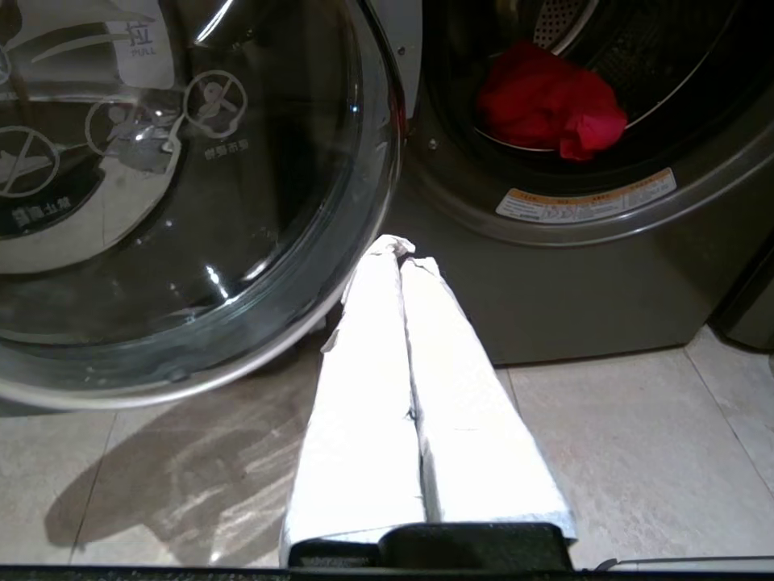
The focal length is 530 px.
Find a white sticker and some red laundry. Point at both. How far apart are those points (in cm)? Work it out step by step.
White sticker: pixel (527, 206), depth ≈ 69.9 cm
Red laundry: pixel (545, 103), depth ≈ 73.9 cm
Gap in the image plane ≈ 15.6 cm
Depth gap = 73.9 - 69.9 = 4.0 cm
Total distance = √(gap in the image plane² + depth gap²) = √(15.6² + 4.0²) = 16.1 cm
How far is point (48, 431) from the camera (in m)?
0.849
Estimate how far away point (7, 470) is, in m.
0.803
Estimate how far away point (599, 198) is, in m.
0.701
